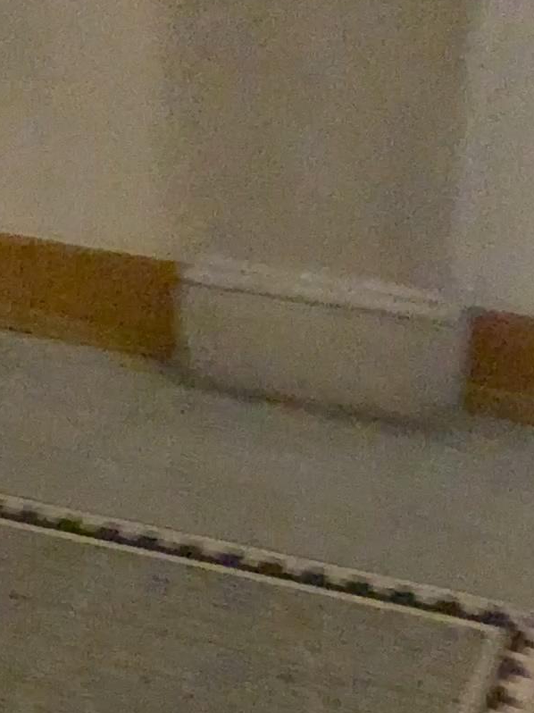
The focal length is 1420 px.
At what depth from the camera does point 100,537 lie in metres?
2.62

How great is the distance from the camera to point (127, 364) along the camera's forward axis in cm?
332

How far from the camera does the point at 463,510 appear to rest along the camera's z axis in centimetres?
272

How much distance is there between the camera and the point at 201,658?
2.28 m

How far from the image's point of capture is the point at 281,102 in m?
2.92

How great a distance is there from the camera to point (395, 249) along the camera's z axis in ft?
9.68

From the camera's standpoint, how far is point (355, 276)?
9.84 ft

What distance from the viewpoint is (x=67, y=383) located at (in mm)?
3216
